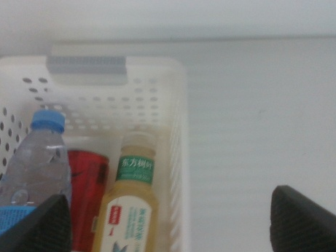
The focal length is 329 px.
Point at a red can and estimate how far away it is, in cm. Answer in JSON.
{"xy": [86, 193], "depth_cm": 33.4}
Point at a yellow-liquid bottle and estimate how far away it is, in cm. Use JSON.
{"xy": [130, 204], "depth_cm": 31.0}
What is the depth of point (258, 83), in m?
0.46
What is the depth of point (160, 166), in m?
0.41
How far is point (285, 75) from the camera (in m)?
0.47
